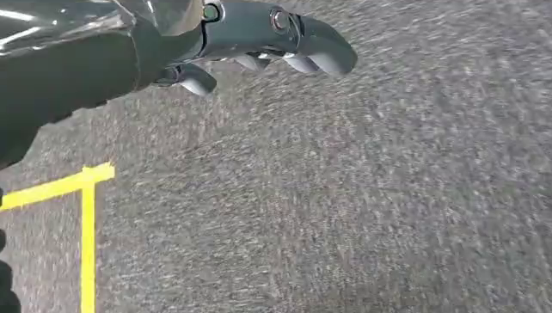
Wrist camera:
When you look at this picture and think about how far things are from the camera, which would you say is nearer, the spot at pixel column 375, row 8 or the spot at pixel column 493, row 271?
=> spot at pixel column 493, row 271
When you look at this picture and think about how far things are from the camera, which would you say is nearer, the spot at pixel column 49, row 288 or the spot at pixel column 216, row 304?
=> spot at pixel column 216, row 304
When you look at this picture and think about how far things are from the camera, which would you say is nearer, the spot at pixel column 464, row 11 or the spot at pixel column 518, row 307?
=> spot at pixel column 518, row 307
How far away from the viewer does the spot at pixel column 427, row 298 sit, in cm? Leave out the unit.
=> 51.6
